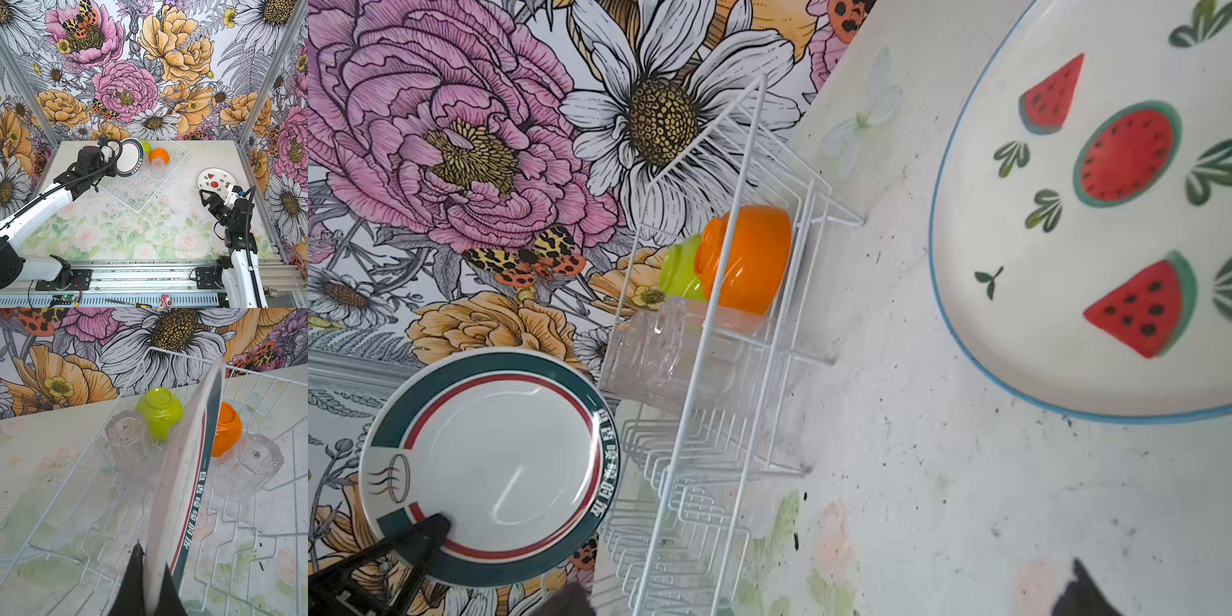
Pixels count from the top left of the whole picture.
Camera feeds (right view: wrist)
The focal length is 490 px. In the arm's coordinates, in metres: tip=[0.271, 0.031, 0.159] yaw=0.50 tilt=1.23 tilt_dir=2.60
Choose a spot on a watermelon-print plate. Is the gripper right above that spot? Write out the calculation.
Watermelon-print plate: pixel (1231, 172)
Going straight down, the gripper lands at: (1168, 603)
Error right in the image ≈ 0.069 m
Error up in the image ≈ 0.118 m
Image right, in the arm's axes = (cos(yaw), sin(yaw)) = (cos(0.50), sin(0.50)) = (0.878, 0.479)
Image up, in the arm's axes = (-sin(yaw), cos(yaw)) = (-0.479, 0.878)
Move = error right * image right + error up * image up = 0.069 * (0.878, 0.479) + 0.118 * (-0.479, 0.878) = (0.004, 0.137) m
New position = tip + move = (0.271, 0.031) + (0.004, 0.137) = (0.275, 0.168) m
Distance to move = sqrt(0.004^2 + 0.137^2) = 0.137 m
Lined up (within 0.02 m)? 0.137 >= 0.02, so no
